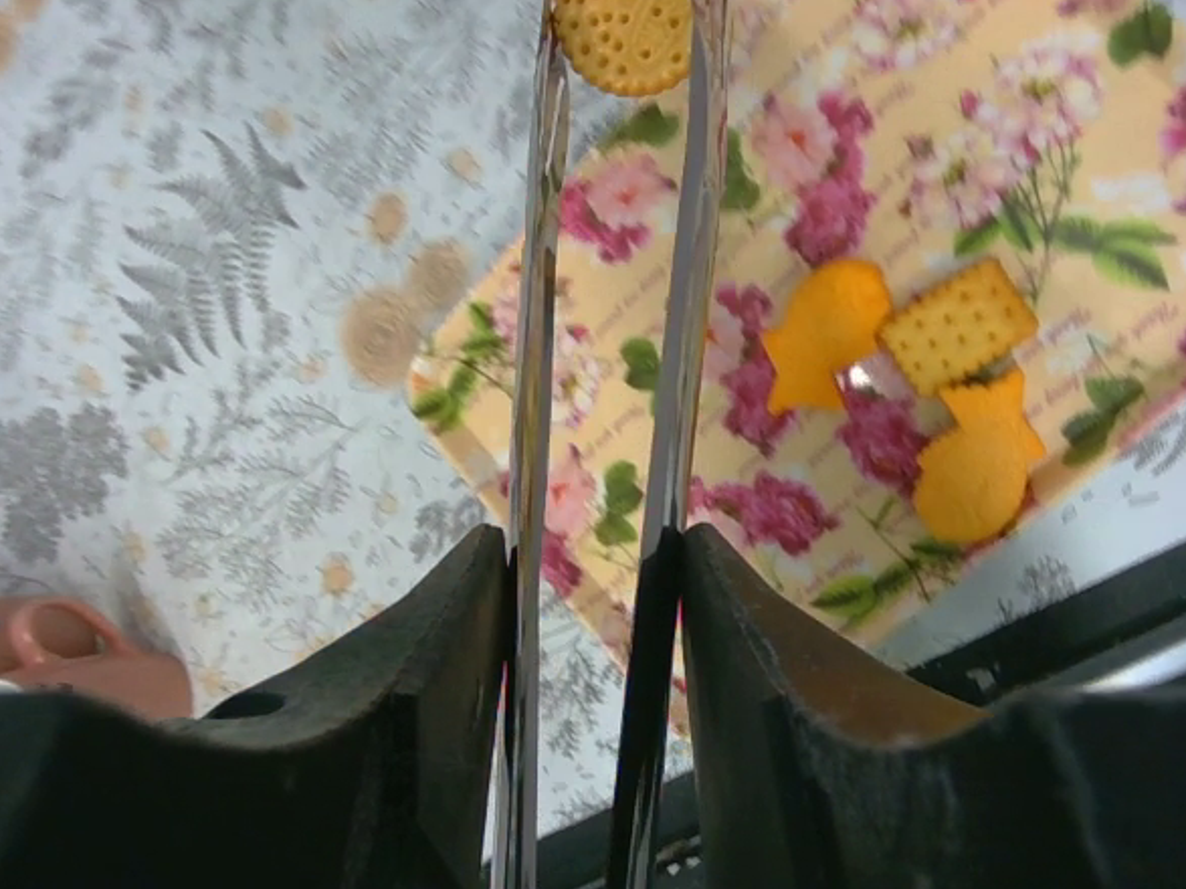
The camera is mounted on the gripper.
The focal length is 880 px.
Question: Not the length, the width: how wide is the square cracker @ [966, 322]? A rough figure will do.
Answer: approximately 5 centimetres

Question: Between the floral cloth @ [1128, 164] and the round cookie @ [623, 13], which is at greater depth?
Answer: the floral cloth

Question: What's the 3D distance the floral cloth @ [1128, 164] to the square cracker @ [966, 322]? A rough figure will do.
Answer: approximately 7 centimetres

